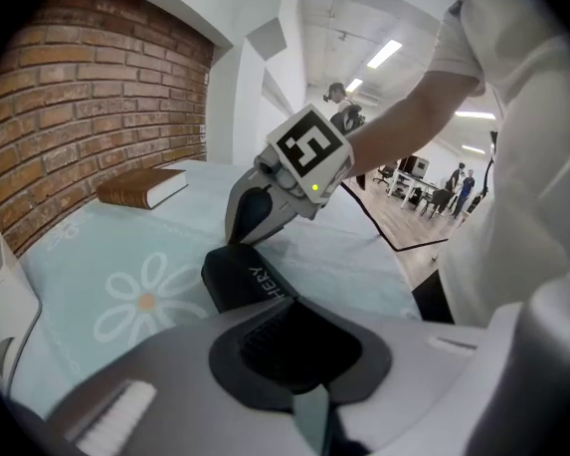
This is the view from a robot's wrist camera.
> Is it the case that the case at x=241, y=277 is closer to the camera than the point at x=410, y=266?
Yes.
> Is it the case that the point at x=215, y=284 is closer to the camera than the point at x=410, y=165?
Yes.
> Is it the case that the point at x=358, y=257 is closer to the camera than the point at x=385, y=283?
No.
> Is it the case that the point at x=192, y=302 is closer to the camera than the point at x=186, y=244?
Yes.
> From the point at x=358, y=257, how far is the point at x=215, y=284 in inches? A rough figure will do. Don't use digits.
Nine inches.
